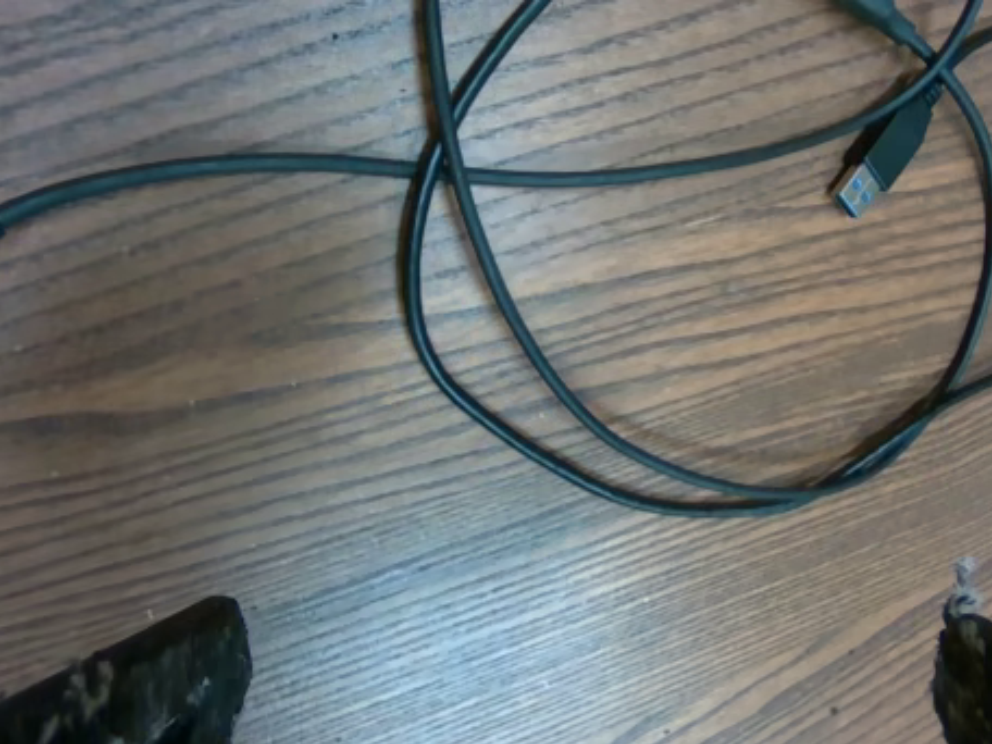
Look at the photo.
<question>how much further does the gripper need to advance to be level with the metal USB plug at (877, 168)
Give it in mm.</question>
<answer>About 159 mm</answer>
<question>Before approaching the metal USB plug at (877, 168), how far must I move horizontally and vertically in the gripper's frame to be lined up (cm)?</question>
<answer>8.7 cm to the right; 3.8 cm up</answer>
